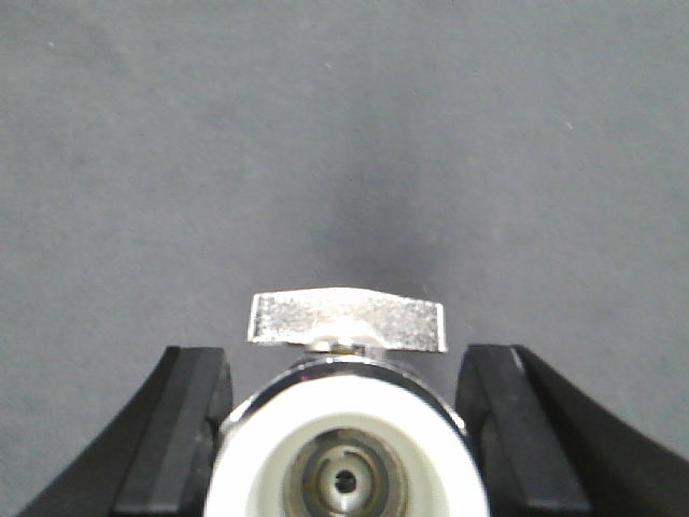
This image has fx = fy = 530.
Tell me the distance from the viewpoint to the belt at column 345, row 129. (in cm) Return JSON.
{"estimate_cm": 49.5}
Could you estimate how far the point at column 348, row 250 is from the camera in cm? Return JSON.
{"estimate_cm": 45.0}
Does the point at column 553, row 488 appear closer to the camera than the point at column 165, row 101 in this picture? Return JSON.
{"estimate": true}
